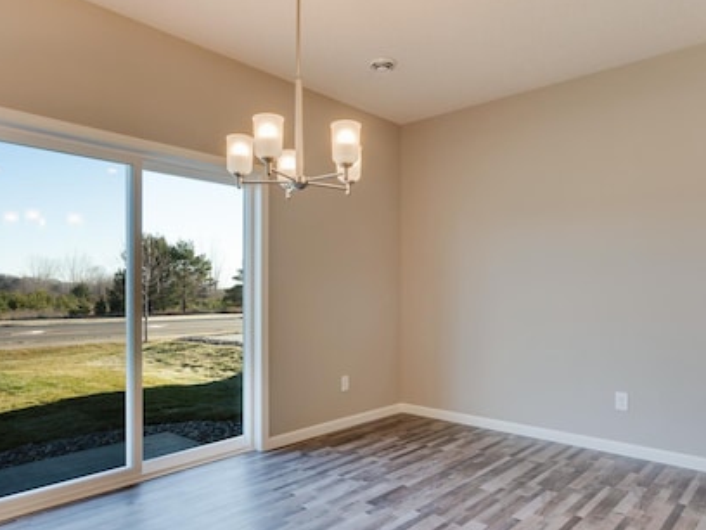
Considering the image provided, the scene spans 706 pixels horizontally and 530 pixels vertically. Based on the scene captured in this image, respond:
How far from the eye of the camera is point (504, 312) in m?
4.46

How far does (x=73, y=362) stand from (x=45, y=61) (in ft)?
5.59

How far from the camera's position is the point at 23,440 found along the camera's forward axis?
288 centimetres

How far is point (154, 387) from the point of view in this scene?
3404mm

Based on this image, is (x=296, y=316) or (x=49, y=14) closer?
(x=49, y=14)

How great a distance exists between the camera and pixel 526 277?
436cm

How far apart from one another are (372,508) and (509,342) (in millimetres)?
2134

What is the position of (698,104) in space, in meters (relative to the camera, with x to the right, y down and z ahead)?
(2.33, -1.07, 3.59)

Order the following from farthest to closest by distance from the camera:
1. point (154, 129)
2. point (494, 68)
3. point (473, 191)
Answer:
point (473, 191)
point (494, 68)
point (154, 129)

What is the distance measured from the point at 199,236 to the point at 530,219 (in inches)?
105

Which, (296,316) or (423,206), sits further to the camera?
(423,206)

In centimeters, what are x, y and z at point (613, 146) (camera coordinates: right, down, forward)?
(195, -88, 396)

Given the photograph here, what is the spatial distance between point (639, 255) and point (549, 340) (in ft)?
3.05

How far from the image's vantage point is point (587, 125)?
13.4ft

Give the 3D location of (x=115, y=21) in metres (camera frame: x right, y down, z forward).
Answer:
(-1.44, -1.46, 3.24)

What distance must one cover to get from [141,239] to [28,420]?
1237mm

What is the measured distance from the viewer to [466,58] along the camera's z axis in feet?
12.6

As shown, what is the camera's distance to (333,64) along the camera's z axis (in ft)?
12.9

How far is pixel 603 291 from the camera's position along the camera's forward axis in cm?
394

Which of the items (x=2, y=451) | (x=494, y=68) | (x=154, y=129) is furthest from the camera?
(x=494, y=68)

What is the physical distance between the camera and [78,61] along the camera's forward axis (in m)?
3.08

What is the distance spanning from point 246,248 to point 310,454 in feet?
5.35

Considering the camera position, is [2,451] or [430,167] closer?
[2,451]
